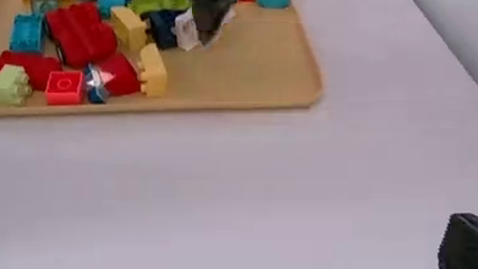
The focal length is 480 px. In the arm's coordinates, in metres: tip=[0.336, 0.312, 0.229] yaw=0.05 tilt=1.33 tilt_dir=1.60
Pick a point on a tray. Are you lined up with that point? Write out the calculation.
Tray: at (262, 65)
Spot straight below the gripper: below the picture
Gap right in the picture ≈ 0.070 m
Gap up in the picture ≈ 0.364 m
Picture right, in the arm's axes = (cos(yaw), sin(yaw)) = (cos(0.05), sin(0.05)) = (0.999, 0.050)
Picture up, in the arm's axes = (-sin(yaw), cos(yaw)) = (-0.050, 0.999)
Move = gap right · picture right + gap up · picture up = 0.070 · (0.999, 0.050) + 0.364 · (-0.050, 0.999) = (0.052, 0.367) m
Goal = tip + move = (0.336, 0.312) + (0.052, 0.367) = (0.388, 0.679) m
Distance to move = √(0.052² + 0.367²) = 0.371 m
Lined up (within 0.02 m)? 0.371 ≥ 0.02, so no
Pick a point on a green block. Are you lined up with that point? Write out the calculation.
Green block: at (9, 87)
Spot straight below the gripper: below the picture
Gap right in the picture ≈ -0.178 m
Gap up in the picture ≈ 0.283 m
Picture right, in the arm's axes = (cos(yaw), sin(yaw)) = (cos(0.05), sin(0.05)) = (0.999, 0.050)
Picture up, in the arm's axes = (-sin(yaw), cos(yaw)) = (-0.050, 0.999)
Move = gap right · picture right + gap up · picture up = -0.178 · (0.999, 0.050) + 0.283 · (-0.050, 0.999) = (-0.192, 0.274) m
Goal = tip + move = (0.336, 0.312) + (-0.192, 0.274) = (0.144, 0.586) m
Distance to move = √((-0.192)² + 0.274²) = 0.335 m
Lined up (within 0.02 m)? 0.335 ≥ 0.02, so no
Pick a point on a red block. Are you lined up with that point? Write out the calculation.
Red block: at (66, 83)
Spot straight below the gripper: below the picture
Gap right in the picture ≈ -0.130 m
Gap up in the picture ≈ 0.302 m
Picture right, in the arm's axes = (cos(yaw), sin(yaw)) = (cos(0.05), sin(0.05)) = (0.999, 0.050)
Picture up, in the arm's axes = (-sin(yaw), cos(yaw)) = (-0.050, 0.999)
Move = gap right · picture right + gap up · picture up = -0.130 · (0.999, 0.050) + 0.302 · (-0.050, 0.999) = (-0.145, 0.295) m
Goal = tip + move = (0.336, 0.312) + (-0.145, 0.295) = (0.191, 0.607) m
Distance to move = √((-0.145)² + 0.295²) = 0.329 m
Lined up (within 0.02 m)? 0.329 ≥ 0.02, so no
